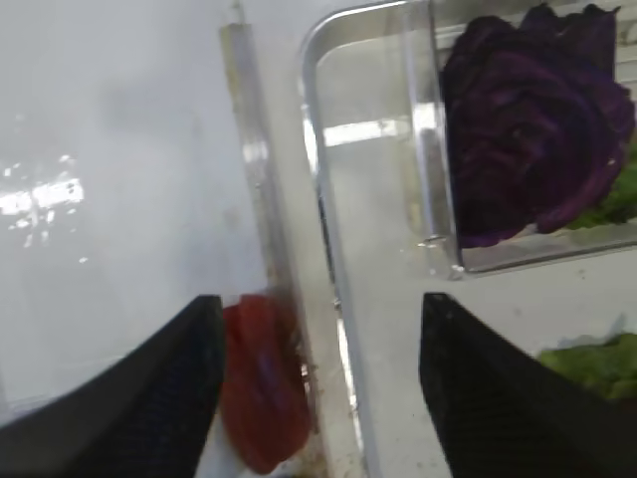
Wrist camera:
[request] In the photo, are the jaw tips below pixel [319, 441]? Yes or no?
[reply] No.
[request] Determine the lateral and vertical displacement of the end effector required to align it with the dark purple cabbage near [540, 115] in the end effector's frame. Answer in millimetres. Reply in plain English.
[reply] The in-plane displacement from the gripper axis to the dark purple cabbage near [540, 115] amounts to 108 mm right and 29 mm up.
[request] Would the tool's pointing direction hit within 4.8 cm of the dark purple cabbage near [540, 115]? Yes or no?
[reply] no
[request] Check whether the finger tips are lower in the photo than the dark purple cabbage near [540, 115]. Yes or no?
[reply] Yes.
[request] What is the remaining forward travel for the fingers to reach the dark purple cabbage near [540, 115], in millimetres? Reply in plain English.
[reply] The remaining forward travel before the fingers are even with the dark purple cabbage near [540, 115] is 137 mm.
